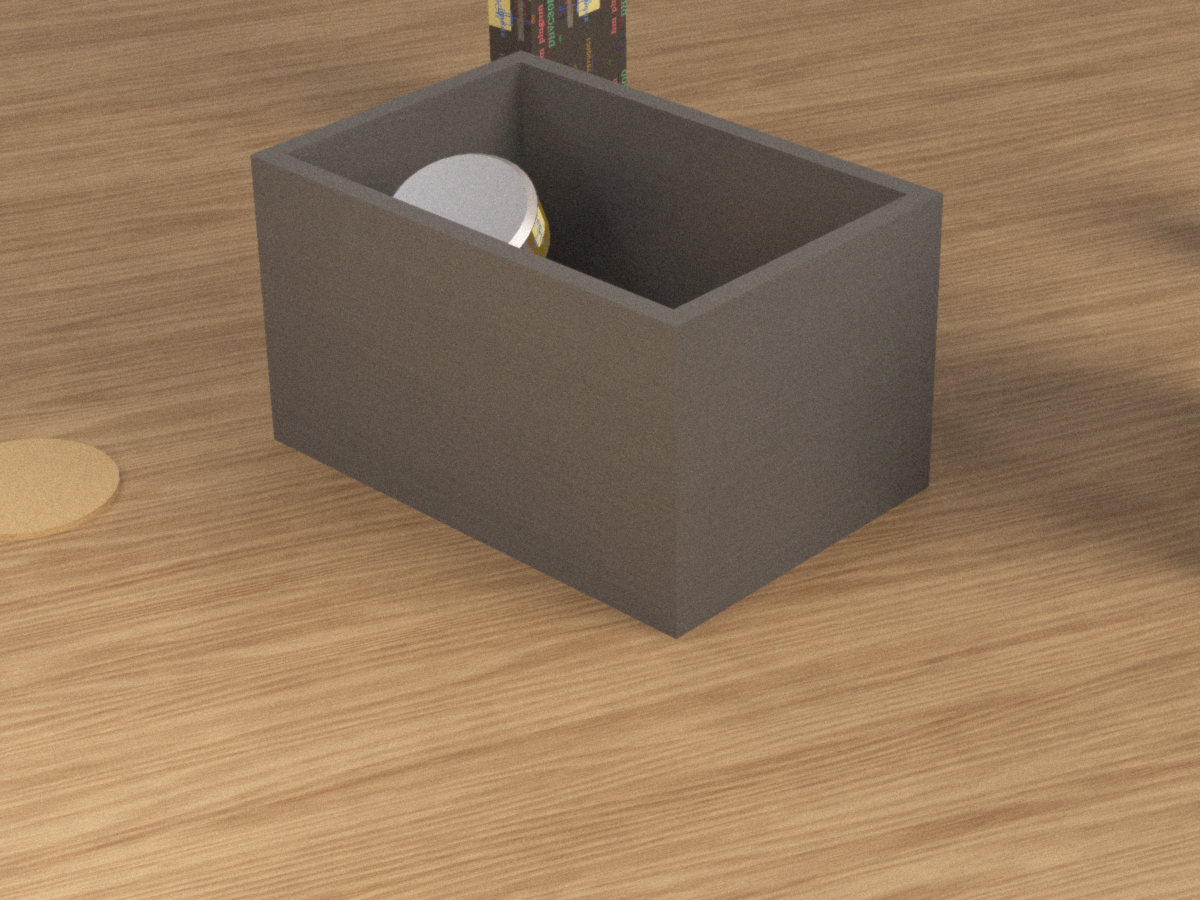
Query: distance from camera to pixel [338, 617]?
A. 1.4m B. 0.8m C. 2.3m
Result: A
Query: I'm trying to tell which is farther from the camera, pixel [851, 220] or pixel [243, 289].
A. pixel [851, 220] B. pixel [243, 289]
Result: B
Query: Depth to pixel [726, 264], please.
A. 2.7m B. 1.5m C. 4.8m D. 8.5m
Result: B
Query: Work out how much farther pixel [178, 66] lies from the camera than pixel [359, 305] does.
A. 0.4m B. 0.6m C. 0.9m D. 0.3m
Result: B
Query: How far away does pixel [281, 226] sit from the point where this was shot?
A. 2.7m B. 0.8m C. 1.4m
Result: C
